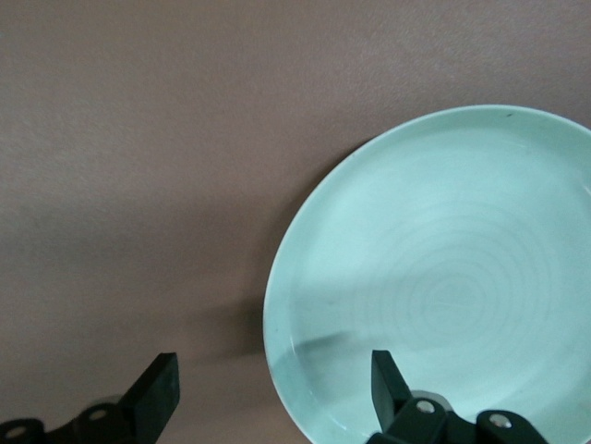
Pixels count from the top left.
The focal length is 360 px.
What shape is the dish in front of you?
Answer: Round
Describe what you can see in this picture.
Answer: A pale blue-green plate lies on a plain brownish surface, with two black gripper fingers showing at the bottom edge.
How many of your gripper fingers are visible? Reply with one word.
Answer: Two
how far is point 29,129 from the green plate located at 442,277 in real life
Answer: 7.6 inches
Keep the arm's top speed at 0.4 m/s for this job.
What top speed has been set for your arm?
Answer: The arm's top speed is set to 0.4 m/s.
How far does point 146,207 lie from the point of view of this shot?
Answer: 6.2 inches
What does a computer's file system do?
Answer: It organises how files are stored and found on a drive.
